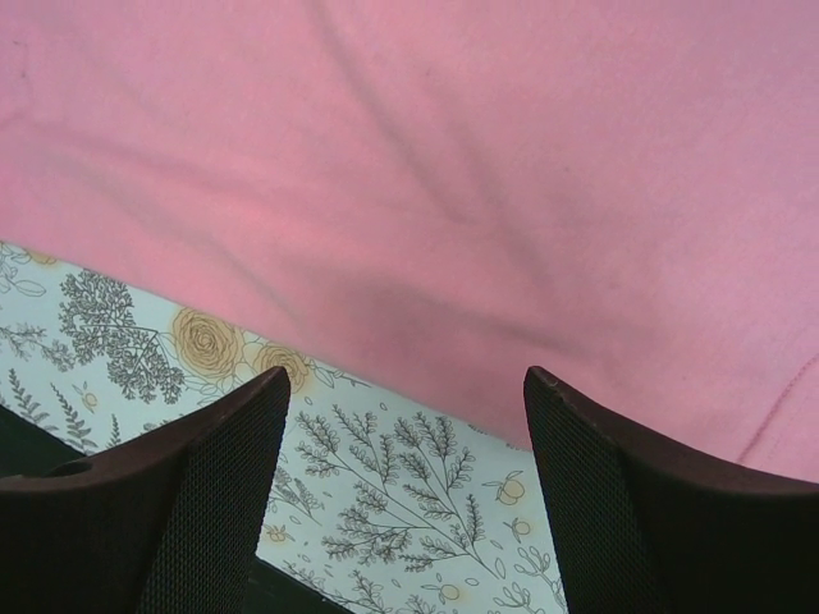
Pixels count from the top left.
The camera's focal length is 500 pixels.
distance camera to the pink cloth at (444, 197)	0.20 m
